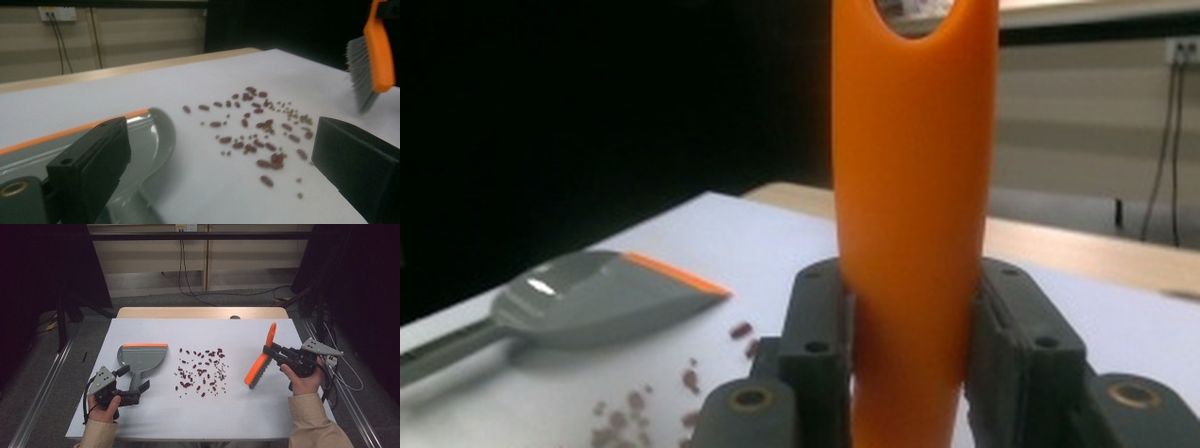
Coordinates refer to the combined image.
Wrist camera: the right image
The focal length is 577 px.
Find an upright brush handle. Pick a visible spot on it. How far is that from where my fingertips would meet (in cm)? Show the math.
Where the fingertips would meet: at (900, 316), depth ≈ 11.2 cm
Upright brush handle: at (917, 154), depth ≈ 8.1 cm
Forward = object depth - fingertip depth = 8.1 - 11.2 = -3.1 cm
Right of the fingertips ≈ 0.0 cm
Down from the fingertips ≈ -2.5 cm
Total distance = sqrt(forward^2 + right^2 + down^2) = sqrt((-3.1)^2 + 0.0^2 + (-2.5)^2) = 4.0 cm
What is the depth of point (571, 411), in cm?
36.8
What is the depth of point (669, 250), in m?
0.587
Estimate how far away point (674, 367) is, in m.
0.394
